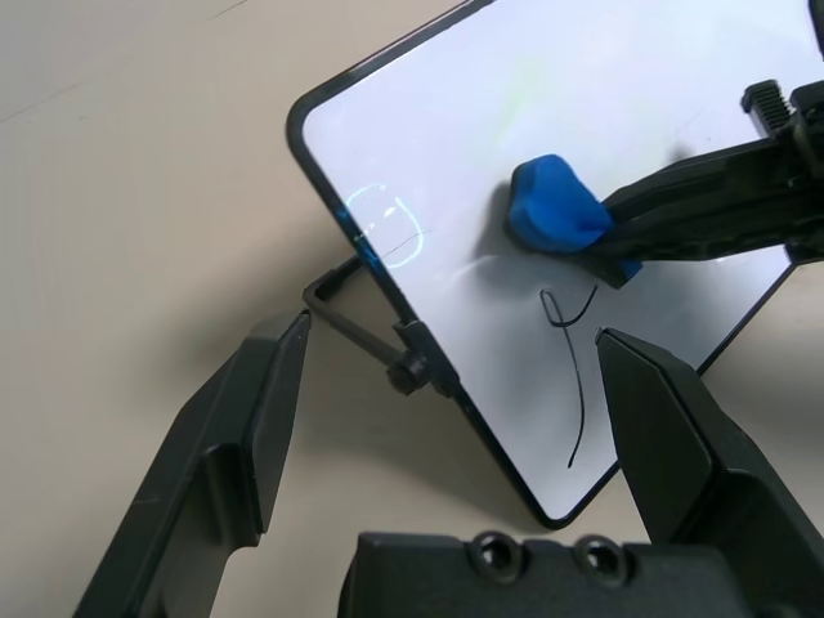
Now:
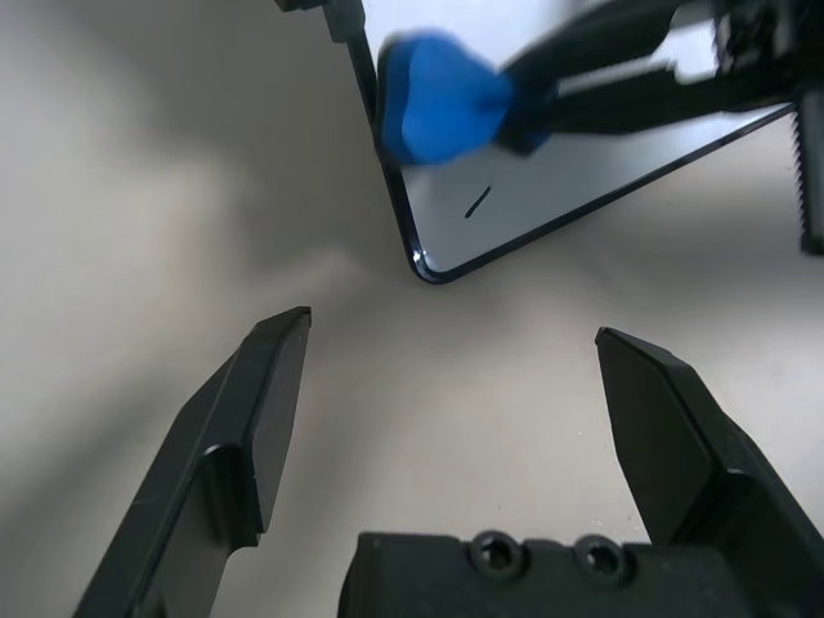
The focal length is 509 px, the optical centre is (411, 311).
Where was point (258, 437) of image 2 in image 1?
on the gripper
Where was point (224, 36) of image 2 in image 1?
[343, 301]
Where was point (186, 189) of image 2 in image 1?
[322, 423]
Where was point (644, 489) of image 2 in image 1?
on the gripper
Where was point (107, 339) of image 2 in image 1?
[271, 553]
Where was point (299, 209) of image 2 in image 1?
[408, 430]
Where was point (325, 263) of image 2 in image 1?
[433, 474]
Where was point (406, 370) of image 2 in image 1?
hidden
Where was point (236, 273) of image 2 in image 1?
[364, 489]
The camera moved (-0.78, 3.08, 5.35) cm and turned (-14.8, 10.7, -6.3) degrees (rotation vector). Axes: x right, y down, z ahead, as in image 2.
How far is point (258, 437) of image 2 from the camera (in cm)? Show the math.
Same point in image 1: it moves with the camera, so can't triangulate
Estimated depth ~ 8.2 cm
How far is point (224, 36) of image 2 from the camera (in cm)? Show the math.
Same point in image 1: (343, 301)
Lens distortion: small
Without the rotation = (343, 301) rotated by (14.8, -10.7, 6.3) degrees = (246, 148)
Shift in y = 148 - 36 = 112 px
Pixels from centre = 148 - 311 = -163 px
Depth = (focal length * move down - pixels from centre * move ahead) / shift = (509 * 3.08 - (-163) * 5.35) / 112 = (1567.72 - (-872.05)) / 112 = 2439.77 / 112 = 21.8 cm
